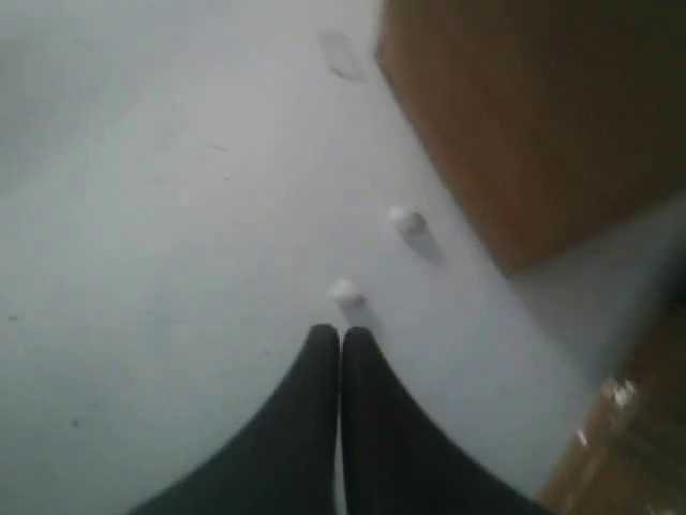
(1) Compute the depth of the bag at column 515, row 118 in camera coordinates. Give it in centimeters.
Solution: roughly 23.7 cm
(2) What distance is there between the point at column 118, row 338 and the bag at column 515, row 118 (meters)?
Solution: roughly 0.290 m
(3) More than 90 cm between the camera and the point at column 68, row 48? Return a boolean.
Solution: false
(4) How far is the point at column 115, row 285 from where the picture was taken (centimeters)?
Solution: roughly 37.2 cm
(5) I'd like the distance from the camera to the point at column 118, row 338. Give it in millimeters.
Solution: roughly 363 mm
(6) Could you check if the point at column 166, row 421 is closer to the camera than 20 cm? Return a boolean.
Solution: false
